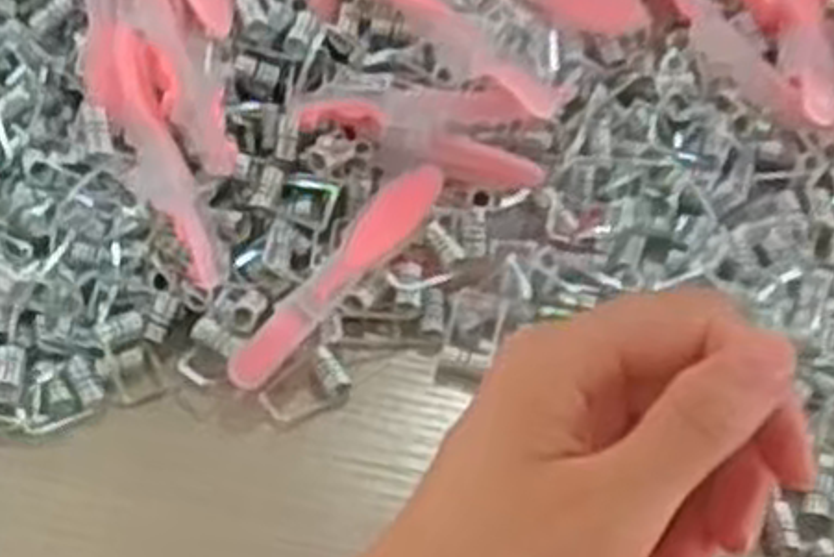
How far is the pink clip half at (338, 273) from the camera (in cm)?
37.7
